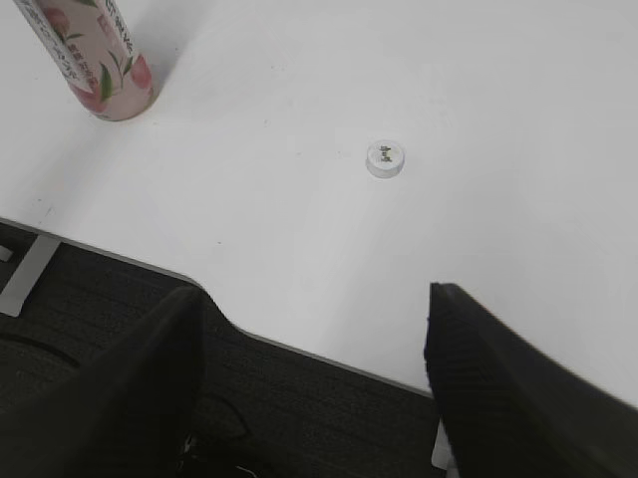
If the bottle at (85, 35) were nudged slightly to the left in the image, would the gap between it and the small white cap at (386, 156) in the photo shrink?
no
To bring the bottle at (85, 35) toward the small white cap at (386, 156), should the gripper drag it rightward in the image?
yes
Which has less clearance from the photo's top edge, the small white cap at (386, 156) or the bottle at (85, 35)?
the bottle
